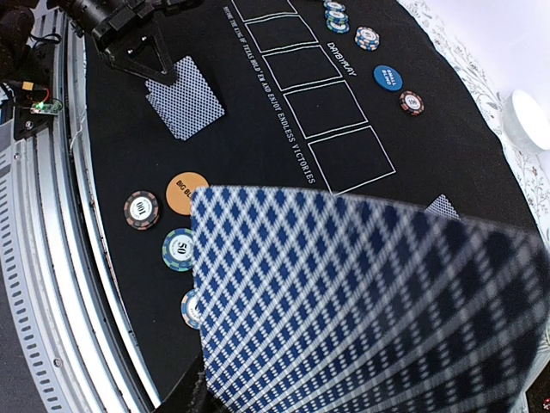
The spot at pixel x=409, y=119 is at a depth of 37.8 cm.
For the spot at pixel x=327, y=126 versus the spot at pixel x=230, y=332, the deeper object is the spot at pixel x=327, y=126.
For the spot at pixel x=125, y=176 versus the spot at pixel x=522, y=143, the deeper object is the spot at pixel x=522, y=143.
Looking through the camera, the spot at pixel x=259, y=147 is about 33.5 cm away.
